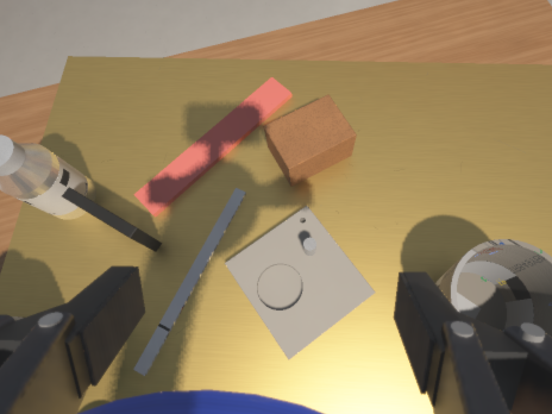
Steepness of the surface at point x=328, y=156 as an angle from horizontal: 90 degrees
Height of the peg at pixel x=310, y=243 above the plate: 25 millimetres
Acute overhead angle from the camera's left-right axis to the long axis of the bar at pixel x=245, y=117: 45 degrees
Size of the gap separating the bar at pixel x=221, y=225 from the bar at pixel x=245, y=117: 38 millimetres
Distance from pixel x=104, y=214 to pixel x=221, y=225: 104 millimetres
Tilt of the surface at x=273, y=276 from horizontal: 1 degree
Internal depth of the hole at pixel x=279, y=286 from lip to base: 6 millimetres
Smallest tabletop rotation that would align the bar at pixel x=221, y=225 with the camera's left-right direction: 64 degrees
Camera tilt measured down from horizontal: 70 degrees
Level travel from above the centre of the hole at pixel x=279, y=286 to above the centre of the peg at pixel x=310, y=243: 44 millimetres
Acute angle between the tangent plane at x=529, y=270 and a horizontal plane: 84 degrees
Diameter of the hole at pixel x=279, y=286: 43 millimetres
